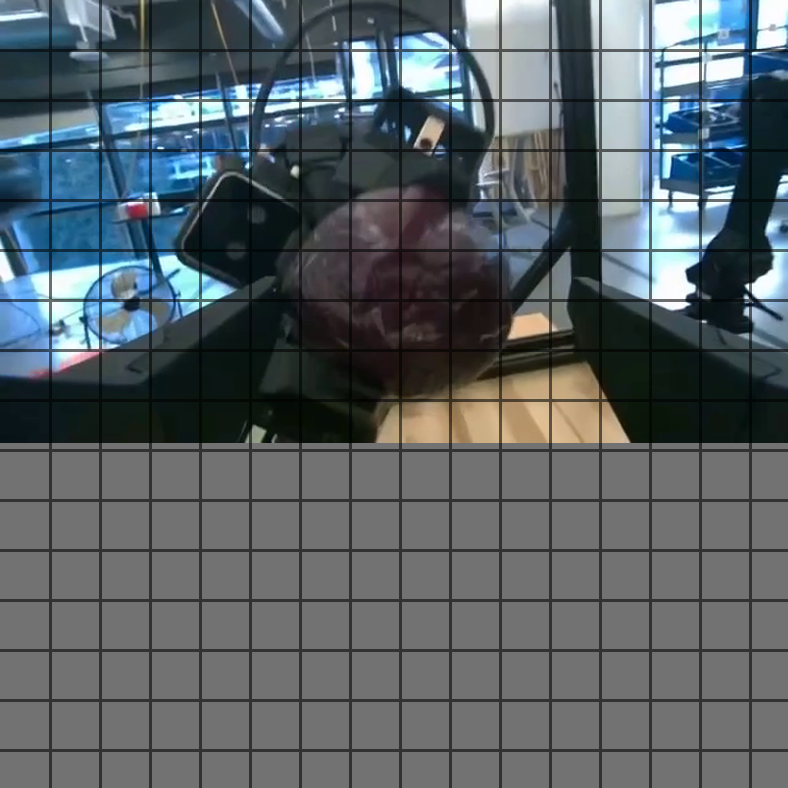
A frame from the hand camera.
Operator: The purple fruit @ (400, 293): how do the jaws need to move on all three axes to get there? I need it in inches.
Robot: left by 0.4 in, up by 0.2 in and back by 0.3 in
